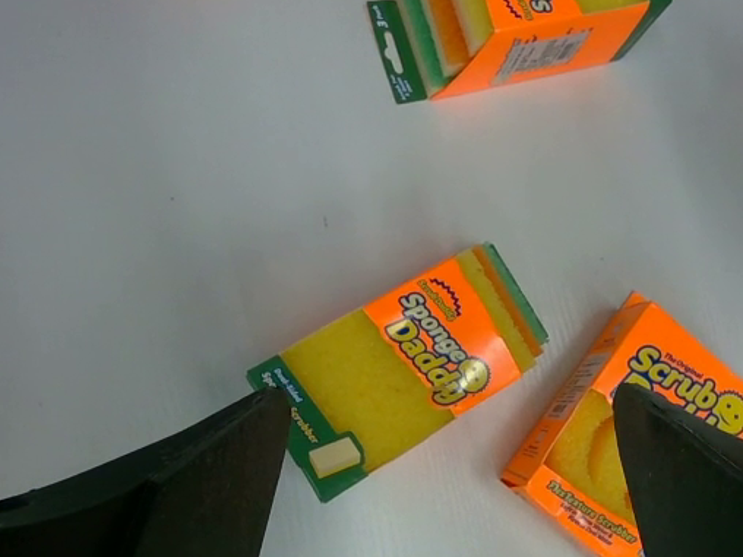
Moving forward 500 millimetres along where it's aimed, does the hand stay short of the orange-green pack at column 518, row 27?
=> No
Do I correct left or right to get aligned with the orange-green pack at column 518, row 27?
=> Right
